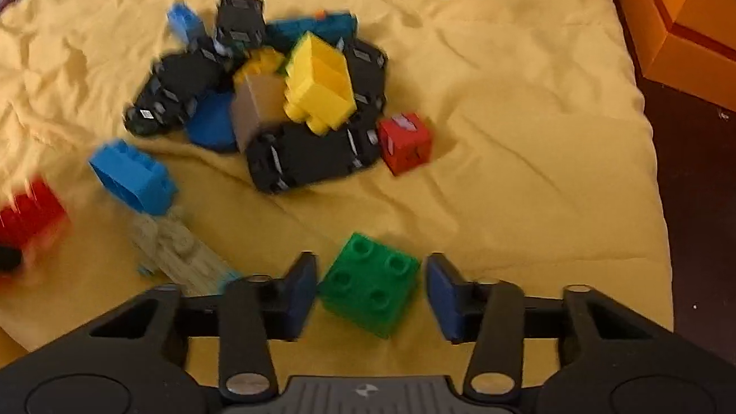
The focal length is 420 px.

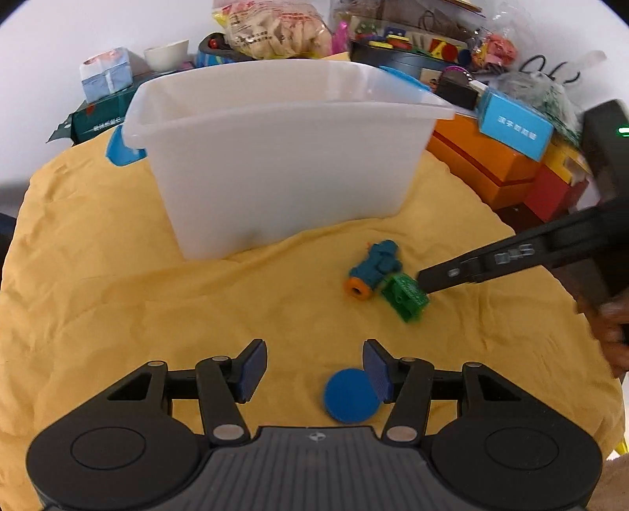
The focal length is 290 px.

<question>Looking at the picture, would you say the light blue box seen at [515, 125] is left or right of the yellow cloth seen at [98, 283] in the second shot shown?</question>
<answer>right</answer>
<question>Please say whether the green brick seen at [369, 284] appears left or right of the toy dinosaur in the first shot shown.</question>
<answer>right</answer>
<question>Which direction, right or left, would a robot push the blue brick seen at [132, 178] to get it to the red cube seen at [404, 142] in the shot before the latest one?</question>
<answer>right</answer>
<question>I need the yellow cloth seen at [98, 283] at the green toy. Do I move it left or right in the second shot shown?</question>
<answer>right</answer>
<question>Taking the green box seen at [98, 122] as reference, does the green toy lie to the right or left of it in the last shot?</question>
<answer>right</answer>
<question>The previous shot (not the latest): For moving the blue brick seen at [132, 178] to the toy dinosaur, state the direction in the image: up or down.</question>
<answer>down</answer>
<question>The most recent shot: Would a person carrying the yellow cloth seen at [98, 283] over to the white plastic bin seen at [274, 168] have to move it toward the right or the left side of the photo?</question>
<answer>right</answer>
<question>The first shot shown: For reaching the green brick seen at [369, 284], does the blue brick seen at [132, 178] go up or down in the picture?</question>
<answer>down</answer>
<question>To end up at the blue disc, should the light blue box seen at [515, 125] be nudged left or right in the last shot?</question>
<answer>left</answer>
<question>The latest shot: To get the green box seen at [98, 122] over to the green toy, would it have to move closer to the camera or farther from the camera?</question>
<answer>closer</answer>
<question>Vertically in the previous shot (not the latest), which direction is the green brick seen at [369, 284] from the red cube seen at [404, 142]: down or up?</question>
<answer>down</answer>
